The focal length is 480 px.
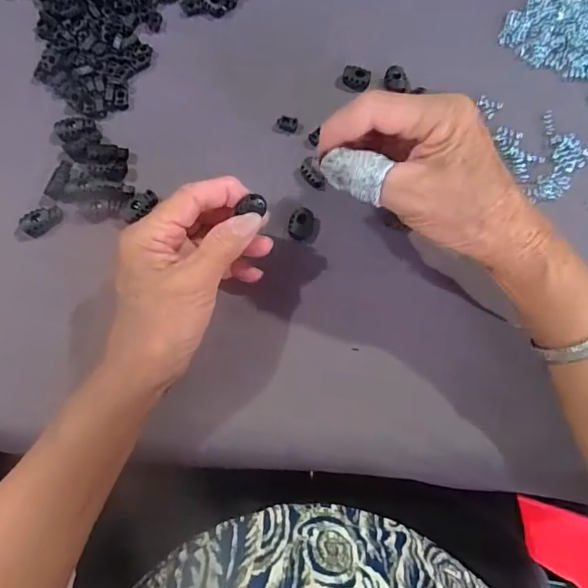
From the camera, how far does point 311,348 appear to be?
0.324m

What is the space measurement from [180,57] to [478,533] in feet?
1.563

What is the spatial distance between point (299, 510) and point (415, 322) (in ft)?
0.511

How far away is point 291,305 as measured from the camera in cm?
33.1

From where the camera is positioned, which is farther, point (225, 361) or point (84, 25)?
point (84, 25)

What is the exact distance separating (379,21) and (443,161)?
237mm

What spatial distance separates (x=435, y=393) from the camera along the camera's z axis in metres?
0.311

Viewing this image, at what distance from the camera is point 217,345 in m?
0.322

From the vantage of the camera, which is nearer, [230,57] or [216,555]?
[216,555]

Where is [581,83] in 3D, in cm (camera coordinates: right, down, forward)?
(22.6, -16.6, 38.8)

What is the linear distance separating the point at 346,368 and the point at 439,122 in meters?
0.159

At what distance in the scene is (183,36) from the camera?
0.398m

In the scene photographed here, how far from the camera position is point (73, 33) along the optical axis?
0.384m

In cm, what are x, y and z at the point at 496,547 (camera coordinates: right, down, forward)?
(17.1, 21.5, 41.5)

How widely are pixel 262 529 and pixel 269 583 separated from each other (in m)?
0.041

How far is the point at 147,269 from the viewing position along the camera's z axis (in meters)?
0.262

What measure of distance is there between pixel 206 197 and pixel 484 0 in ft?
1.024

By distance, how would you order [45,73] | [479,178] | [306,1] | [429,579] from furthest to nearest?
[306,1], [45,73], [429,579], [479,178]

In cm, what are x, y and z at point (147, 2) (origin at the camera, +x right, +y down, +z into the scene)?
(-12.2, -24.2, 39.9)

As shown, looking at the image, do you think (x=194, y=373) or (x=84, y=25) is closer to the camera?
(x=194, y=373)

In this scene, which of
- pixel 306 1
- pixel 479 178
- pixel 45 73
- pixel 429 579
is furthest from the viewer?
pixel 306 1

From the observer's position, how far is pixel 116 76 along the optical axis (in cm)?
37.4

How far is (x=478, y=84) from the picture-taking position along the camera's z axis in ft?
1.282
